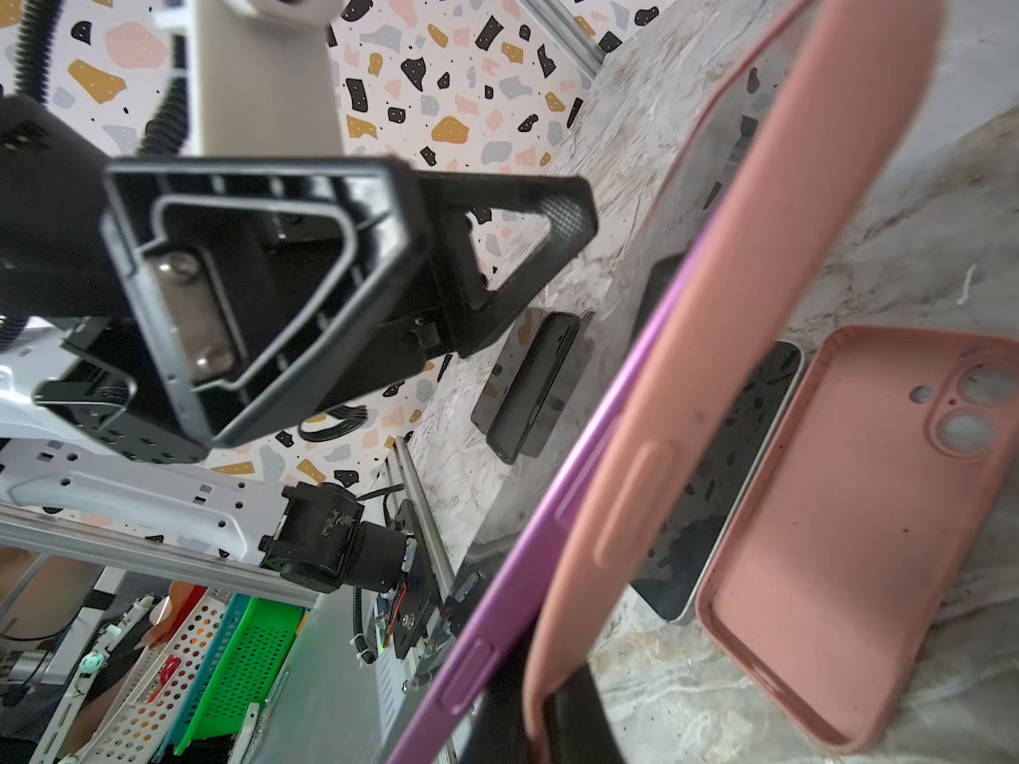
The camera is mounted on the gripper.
(1) Please, the length of the phone case at (x=874, y=489)? I need it in millimeters. Return JSON.
Solution: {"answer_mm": 153}
(2) Work out how far the phone case at (x=874, y=489) is from the camera's viewpoint. I need it in millimeters. Return JSON.
Solution: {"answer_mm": 172}
